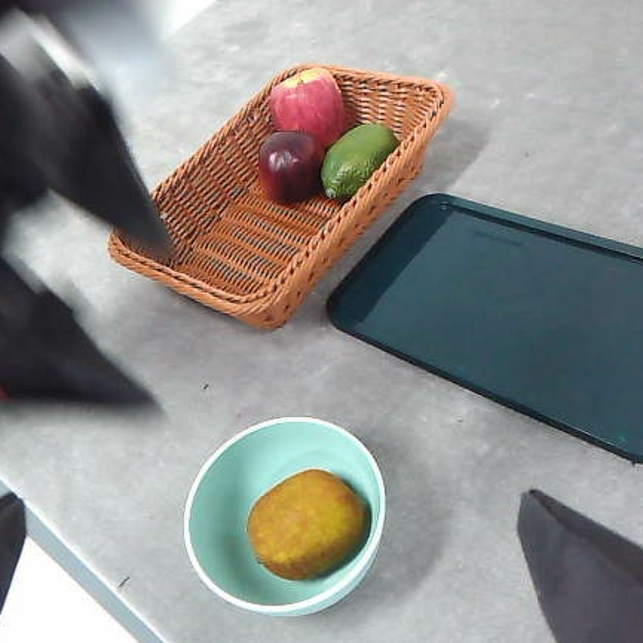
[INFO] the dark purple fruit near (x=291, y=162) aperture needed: 5 cm.
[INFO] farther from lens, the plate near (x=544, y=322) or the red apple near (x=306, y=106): The red apple.
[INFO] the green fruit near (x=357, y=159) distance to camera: 56 cm.
